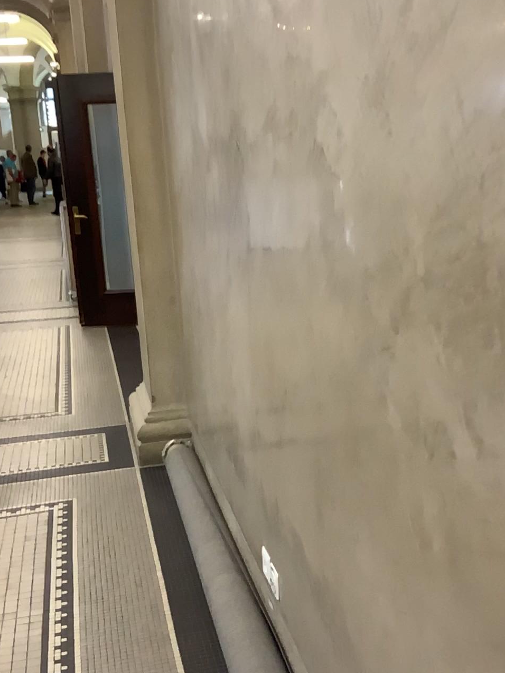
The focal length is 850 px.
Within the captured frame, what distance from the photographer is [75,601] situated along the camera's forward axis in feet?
9.71

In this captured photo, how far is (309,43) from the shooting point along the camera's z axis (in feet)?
5.19

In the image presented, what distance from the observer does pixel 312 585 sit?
6.43ft

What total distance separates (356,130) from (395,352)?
37 centimetres

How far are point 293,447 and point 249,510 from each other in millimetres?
715

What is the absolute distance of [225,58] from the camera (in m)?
2.36

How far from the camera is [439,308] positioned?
44.0 inches

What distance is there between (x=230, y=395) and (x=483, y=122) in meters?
1.94

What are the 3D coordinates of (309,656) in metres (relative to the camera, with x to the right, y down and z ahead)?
(0.14, 0.80, 2.10)

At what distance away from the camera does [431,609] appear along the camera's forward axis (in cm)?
124

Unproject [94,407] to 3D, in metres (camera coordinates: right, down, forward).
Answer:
(-0.92, 0.42, 5.00)

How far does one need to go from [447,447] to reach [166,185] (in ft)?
9.30

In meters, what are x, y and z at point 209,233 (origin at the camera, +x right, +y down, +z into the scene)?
(-0.15, -0.36, 2.95)

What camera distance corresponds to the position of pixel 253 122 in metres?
2.11

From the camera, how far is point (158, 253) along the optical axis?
4258 millimetres

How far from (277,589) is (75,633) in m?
0.80

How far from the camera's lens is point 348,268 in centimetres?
149

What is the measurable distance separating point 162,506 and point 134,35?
7.22ft
